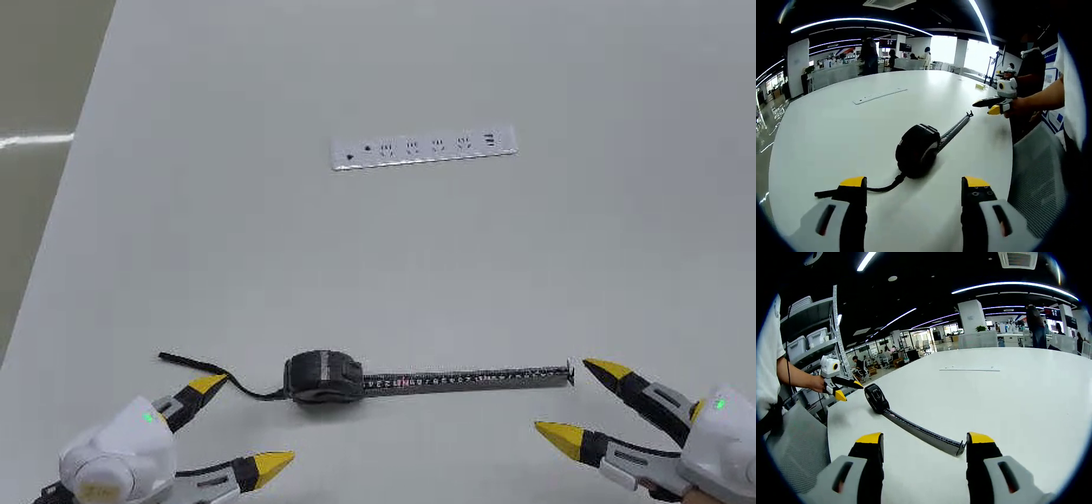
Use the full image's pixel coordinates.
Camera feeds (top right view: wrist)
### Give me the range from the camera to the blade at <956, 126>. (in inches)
13 in.

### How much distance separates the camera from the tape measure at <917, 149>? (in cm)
16 cm.

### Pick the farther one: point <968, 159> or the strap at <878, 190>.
Point <968, 159>.

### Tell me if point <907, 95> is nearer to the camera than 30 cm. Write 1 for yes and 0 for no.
0

